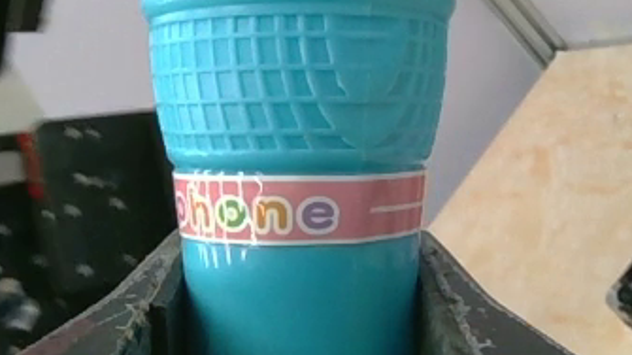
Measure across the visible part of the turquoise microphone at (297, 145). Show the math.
Physical size ≈ 3.4 cm
Endpoints: (166, 145), (431, 145)
Apparent size = 431 − 166 = 265 px
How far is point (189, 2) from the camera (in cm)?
9.6
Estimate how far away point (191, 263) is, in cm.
11.0
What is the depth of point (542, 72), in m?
0.917
